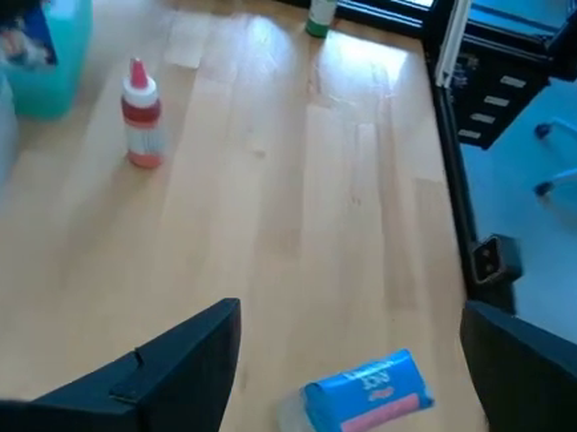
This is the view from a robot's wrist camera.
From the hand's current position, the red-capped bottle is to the left.
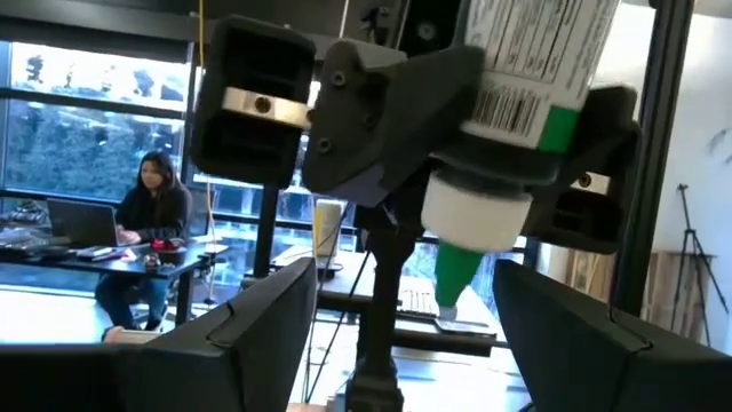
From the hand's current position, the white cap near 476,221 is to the right.
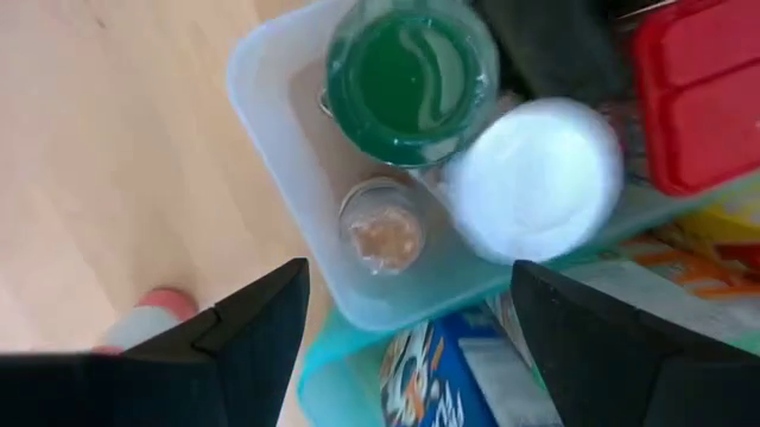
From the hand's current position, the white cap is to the right.
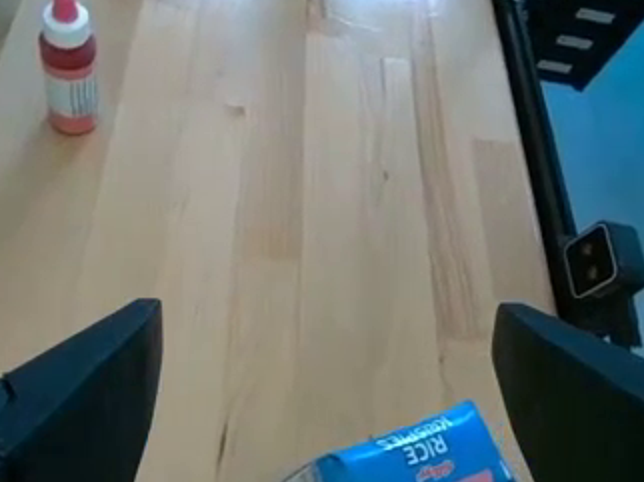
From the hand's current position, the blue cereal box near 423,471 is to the right.
